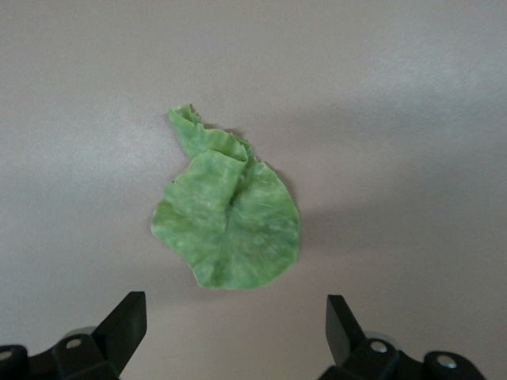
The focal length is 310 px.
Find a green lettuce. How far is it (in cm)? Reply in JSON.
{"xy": [227, 215], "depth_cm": 23.2}
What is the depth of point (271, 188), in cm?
22.5
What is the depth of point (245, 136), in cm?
23.1
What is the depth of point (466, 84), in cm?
22.3
